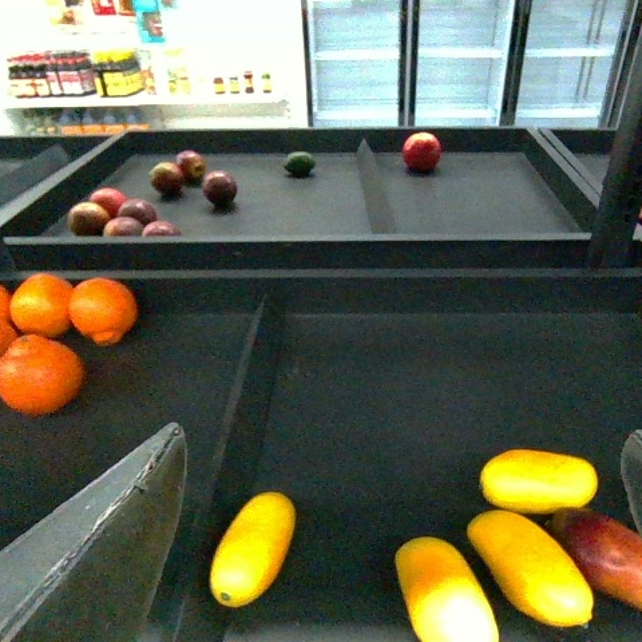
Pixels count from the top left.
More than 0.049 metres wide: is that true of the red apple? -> Yes
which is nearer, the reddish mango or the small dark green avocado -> reddish mango
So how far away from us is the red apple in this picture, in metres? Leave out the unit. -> 1.39
